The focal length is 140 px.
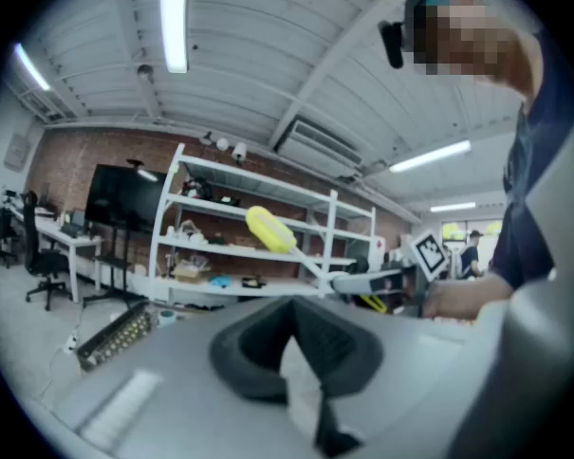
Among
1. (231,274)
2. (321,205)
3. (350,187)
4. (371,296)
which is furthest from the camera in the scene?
(350,187)

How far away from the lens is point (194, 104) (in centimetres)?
143.1

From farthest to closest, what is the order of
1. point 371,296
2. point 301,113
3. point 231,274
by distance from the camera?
point 231,274 > point 301,113 > point 371,296

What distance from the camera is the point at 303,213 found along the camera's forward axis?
241.1 cm

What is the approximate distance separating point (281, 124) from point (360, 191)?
205.7 cm

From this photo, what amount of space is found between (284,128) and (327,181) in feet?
4.501

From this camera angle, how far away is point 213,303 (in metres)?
1.714

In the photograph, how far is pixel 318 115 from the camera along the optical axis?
5.099ft

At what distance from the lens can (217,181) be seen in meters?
1.800

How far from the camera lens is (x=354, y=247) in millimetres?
2572

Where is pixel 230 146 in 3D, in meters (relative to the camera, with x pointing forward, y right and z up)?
(1.988, -0.910, 1.315)

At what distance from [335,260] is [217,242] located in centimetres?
153.5

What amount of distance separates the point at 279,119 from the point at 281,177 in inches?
35.25

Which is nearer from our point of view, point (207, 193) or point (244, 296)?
point (207, 193)

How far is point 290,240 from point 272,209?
79.53 inches

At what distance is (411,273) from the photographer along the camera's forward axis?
0.165 meters

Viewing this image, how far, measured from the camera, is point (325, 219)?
103.36 inches

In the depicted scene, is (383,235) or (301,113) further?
(383,235)

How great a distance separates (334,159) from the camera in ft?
6.680

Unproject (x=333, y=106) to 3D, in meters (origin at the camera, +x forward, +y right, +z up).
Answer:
(1.371, 0.568, 1.511)

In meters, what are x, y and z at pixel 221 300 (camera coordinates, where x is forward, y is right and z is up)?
(1.759, -0.894, -0.972)

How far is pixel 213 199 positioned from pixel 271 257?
850 millimetres

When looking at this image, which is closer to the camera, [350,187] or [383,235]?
[350,187]
